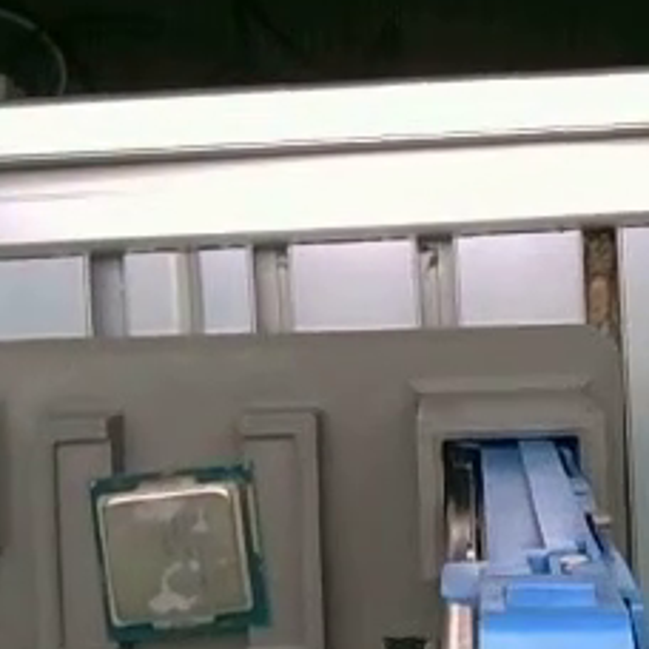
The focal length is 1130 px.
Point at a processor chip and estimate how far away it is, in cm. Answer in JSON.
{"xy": [177, 533], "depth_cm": 25.4}
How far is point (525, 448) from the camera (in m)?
0.222
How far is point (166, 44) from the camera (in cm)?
110.5
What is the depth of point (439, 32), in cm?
110.7
